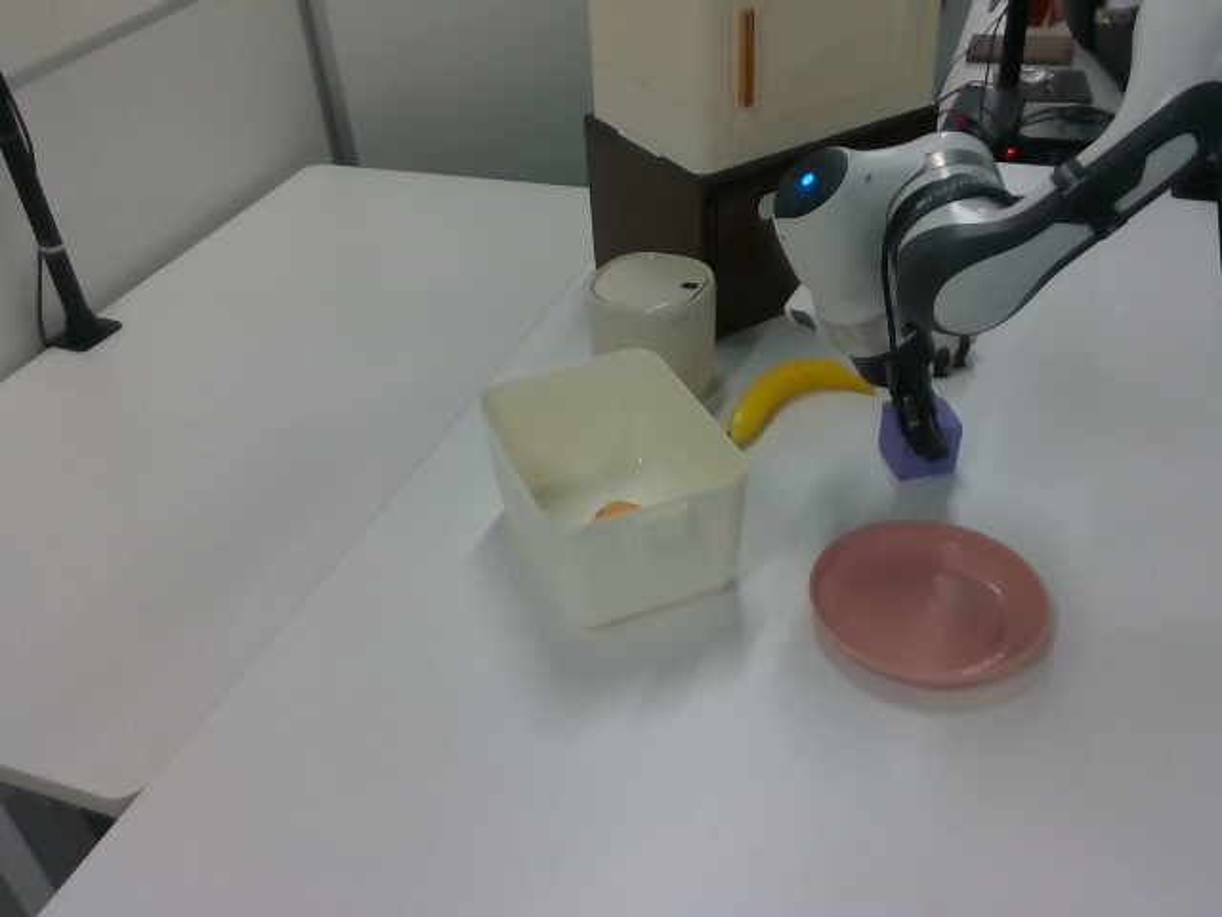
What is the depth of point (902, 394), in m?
1.068
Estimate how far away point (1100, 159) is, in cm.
81.2
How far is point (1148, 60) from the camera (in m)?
0.808
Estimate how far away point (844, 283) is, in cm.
95.7
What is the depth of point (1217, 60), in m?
0.787
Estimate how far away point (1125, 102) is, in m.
0.815
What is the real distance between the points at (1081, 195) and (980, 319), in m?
0.111
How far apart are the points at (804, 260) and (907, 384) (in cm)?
18.3
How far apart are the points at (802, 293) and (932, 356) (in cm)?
13.1
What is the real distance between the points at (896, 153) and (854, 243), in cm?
7.7
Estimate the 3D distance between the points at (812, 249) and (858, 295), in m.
0.066
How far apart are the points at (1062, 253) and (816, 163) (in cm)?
20.3
